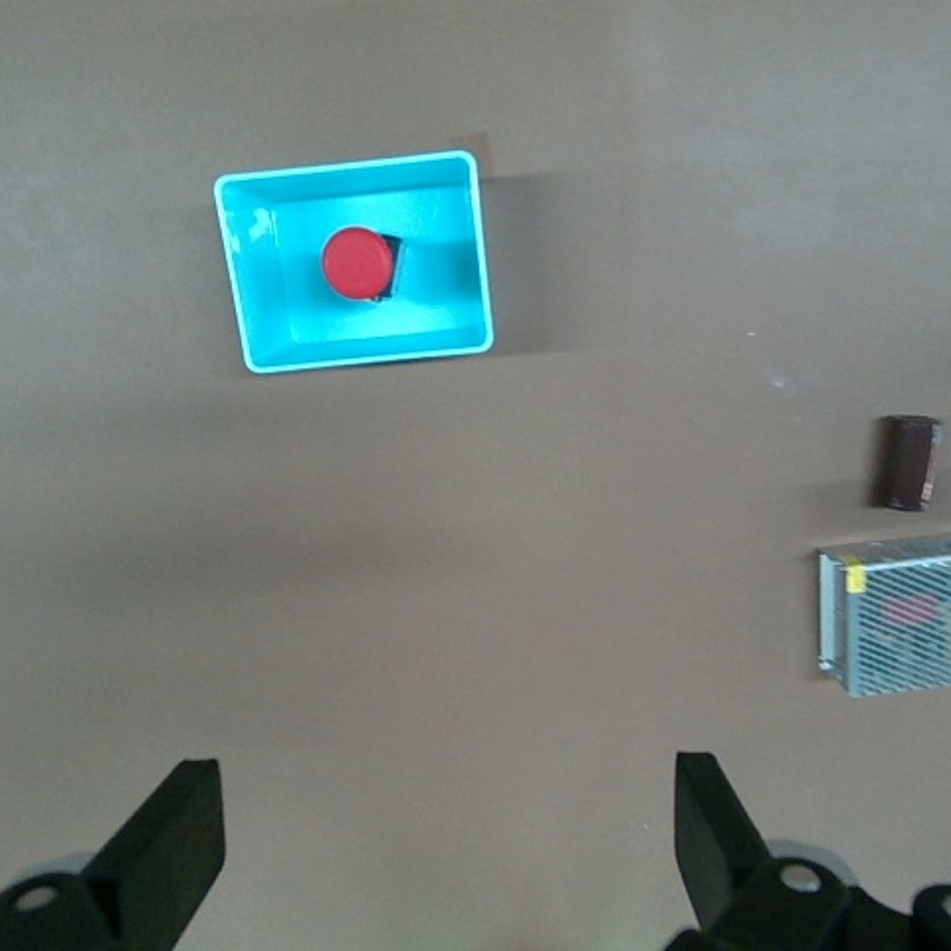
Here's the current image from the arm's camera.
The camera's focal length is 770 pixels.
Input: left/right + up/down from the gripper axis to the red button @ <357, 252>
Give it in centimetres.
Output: 7.0 left, 16.7 up
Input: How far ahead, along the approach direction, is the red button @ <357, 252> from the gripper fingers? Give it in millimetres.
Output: 275
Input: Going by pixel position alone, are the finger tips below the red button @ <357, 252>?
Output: yes
